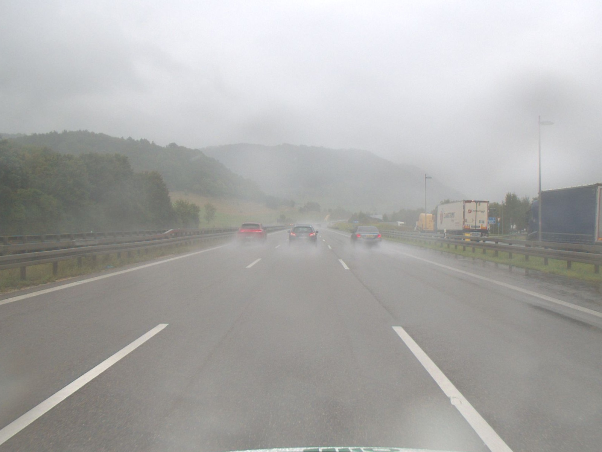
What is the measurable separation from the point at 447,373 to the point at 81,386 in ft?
11.8

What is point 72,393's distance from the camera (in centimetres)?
557

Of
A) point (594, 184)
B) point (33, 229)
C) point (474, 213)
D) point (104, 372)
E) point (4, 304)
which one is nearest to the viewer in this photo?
point (104, 372)

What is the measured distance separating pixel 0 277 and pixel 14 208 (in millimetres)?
53729

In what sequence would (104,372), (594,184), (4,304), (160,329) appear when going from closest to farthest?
(104,372)
(160,329)
(4,304)
(594,184)

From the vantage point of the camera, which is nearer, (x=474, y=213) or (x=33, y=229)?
(x=474, y=213)

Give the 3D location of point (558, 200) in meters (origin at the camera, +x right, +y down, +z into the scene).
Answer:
(15.71, -1.47, 36.50)

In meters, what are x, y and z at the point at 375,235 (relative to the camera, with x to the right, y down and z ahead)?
(4.78, 0.60, 38.74)

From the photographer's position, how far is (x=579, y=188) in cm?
3218

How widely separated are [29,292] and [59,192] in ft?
226

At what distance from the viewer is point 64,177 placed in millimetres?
79800

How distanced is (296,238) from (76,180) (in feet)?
175

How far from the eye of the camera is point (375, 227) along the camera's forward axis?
38989 mm

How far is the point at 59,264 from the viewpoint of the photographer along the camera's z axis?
17.9 m

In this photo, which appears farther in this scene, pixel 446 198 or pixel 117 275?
pixel 446 198

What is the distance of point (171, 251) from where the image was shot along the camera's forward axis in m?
31.6

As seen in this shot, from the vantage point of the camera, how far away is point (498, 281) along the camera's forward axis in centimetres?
1673

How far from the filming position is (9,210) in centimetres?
6245

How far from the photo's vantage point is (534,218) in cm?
4063

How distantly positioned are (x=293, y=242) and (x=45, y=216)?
44.4 m

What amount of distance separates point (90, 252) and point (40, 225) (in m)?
52.1

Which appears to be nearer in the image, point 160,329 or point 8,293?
point 160,329

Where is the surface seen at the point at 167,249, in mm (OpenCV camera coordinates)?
(-6870, 1127, 31527)
